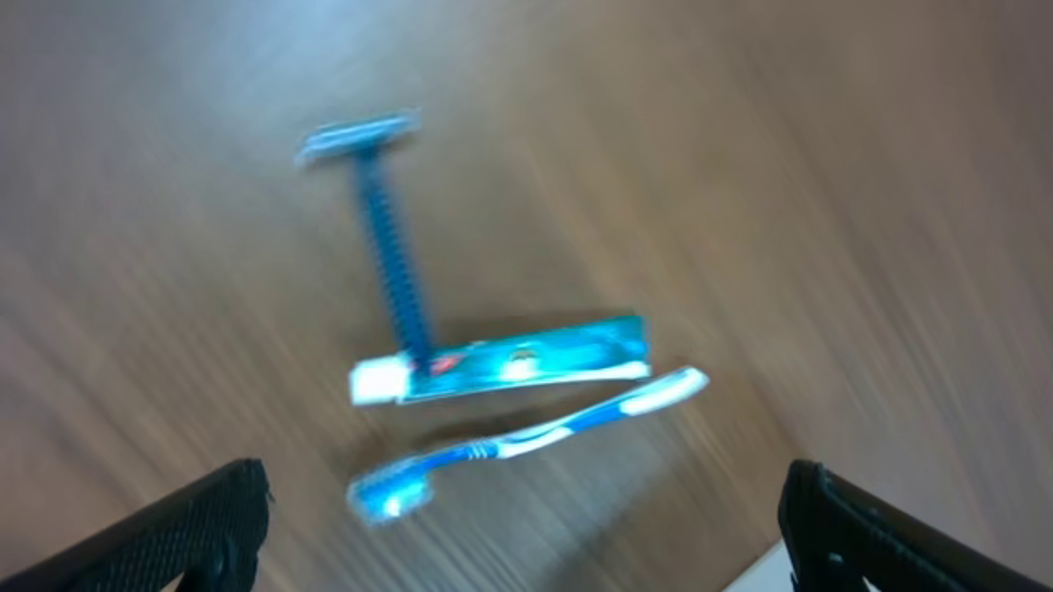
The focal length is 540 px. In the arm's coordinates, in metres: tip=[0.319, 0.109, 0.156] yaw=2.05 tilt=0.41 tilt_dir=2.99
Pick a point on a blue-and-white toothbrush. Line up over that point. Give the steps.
Blue-and-white toothbrush: pixel (389, 492)
Where the gripper would land: (439, 323)
Offset right in the picture ≈ -0.025 m
Offset up in the picture ≈ -0.078 m
Picture right, in the arm's axes = (cos(yaw), sin(yaw)) = (cos(2.05), sin(2.05)) = (-0.461, 0.887)
Picture up, in the arm's axes = (-sin(yaw), cos(yaw)) = (-0.887, -0.461)
Move = offset right · picture right + offset up · picture up = -0.025 · (-0.461, 0.887) + (-0.078) · (-0.887, -0.461) = (0.081, 0.014) m
Target = tip + move = (0.319, 0.109) + (0.081, 0.014) = (0.400, 0.123) m
Length of the move = √(0.081² + 0.014²) = 0.082 m
Lined up to begin with (within 0.02 m)? 0.082 ≥ 0.02, so no
